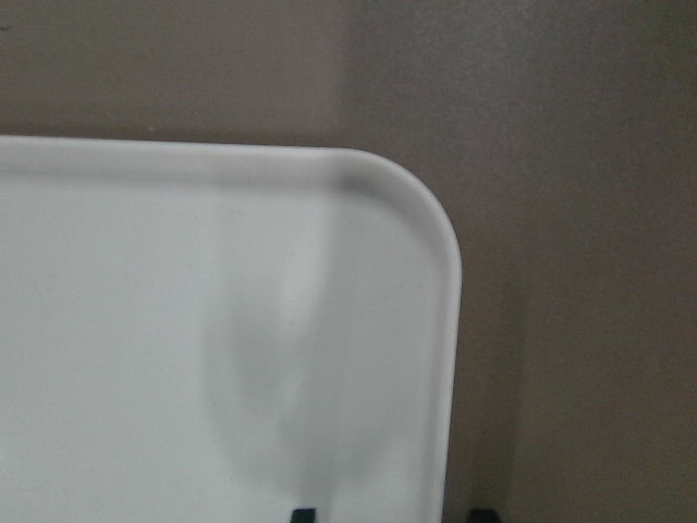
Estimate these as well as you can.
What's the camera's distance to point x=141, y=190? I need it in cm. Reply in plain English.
The depth is 16.1 centimetres.
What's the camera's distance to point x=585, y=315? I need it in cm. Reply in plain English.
The depth is 14.2 centimetres.
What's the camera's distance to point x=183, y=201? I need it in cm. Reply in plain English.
The depth is 15.9 centimetres.
